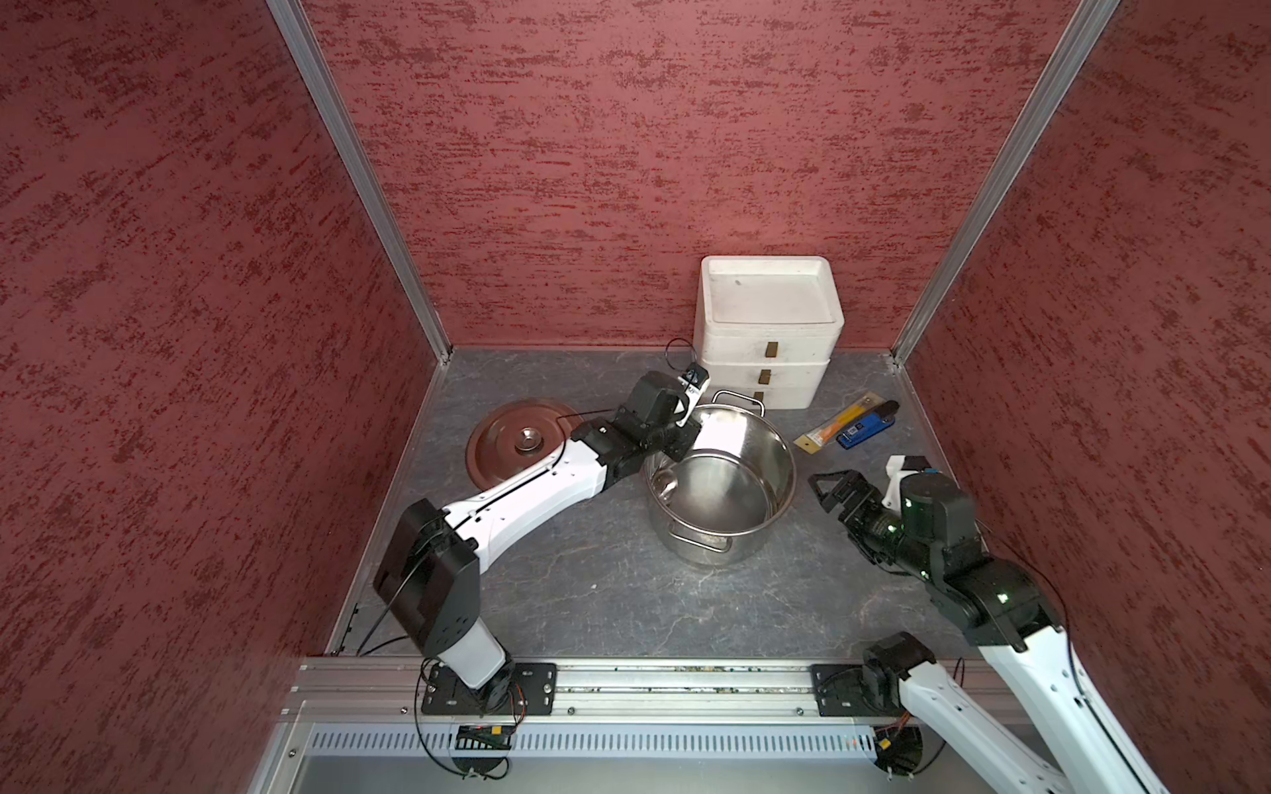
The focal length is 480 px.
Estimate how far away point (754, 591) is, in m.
0.856
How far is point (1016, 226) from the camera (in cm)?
89.2
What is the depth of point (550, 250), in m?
1.045
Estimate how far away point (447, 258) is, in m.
1.064
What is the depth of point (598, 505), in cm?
96.1
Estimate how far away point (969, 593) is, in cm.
47.4
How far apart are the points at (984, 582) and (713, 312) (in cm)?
62.3
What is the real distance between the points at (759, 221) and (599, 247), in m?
0.343
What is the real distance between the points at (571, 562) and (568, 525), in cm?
7.1
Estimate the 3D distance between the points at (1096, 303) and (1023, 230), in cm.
21.4
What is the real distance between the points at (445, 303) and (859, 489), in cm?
99.8
